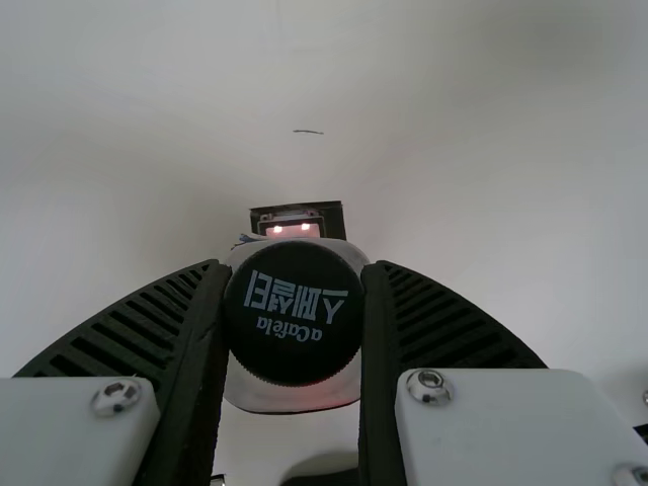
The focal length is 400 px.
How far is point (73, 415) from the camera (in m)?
0.06
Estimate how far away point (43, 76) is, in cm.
27.9
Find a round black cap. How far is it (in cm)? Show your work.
Position in the image: (294, 296)
Endpoints: (293, 241), (293, 385)
Apparent size = 385 − 241 = 144 px
True size ≈ 3.9 cm
Depth = focal length × true size ÷ apparent size = 400 × 3.9 ÷ 144 = 10.8 cm
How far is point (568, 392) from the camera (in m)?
0.07
